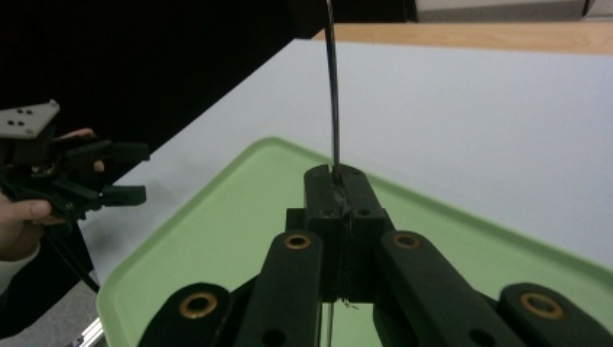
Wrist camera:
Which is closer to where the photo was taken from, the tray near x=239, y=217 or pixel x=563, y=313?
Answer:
pixel x=563, y=313
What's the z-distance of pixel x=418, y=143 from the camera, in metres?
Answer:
0.321 metres
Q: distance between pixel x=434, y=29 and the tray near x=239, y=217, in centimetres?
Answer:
42.4 centimetres
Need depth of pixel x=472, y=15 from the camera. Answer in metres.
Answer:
1.595 metres
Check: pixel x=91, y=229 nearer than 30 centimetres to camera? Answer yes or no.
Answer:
no
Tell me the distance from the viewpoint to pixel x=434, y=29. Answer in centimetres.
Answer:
50.0 centimetres
